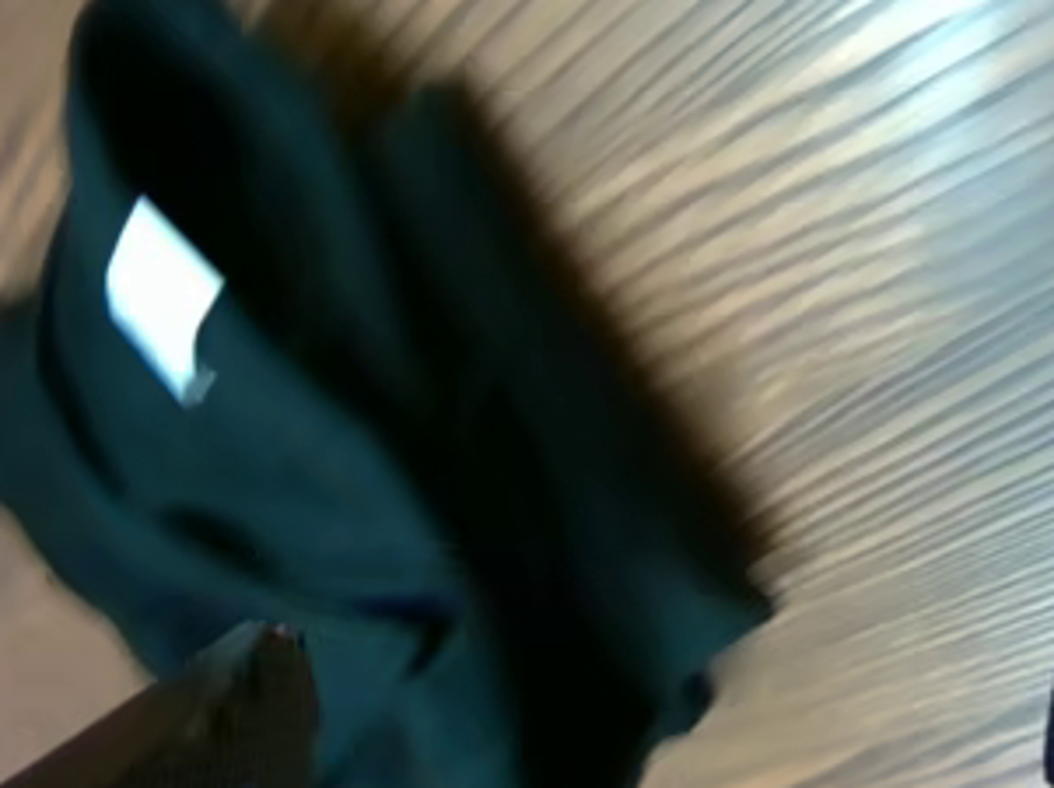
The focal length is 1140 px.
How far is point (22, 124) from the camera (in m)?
0.353
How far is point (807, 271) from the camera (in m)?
0.261
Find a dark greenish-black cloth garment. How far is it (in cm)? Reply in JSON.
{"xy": [414, 488], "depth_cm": 24.1}
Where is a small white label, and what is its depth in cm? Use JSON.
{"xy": [166, 285], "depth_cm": 23.4}
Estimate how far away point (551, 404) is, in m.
0.269
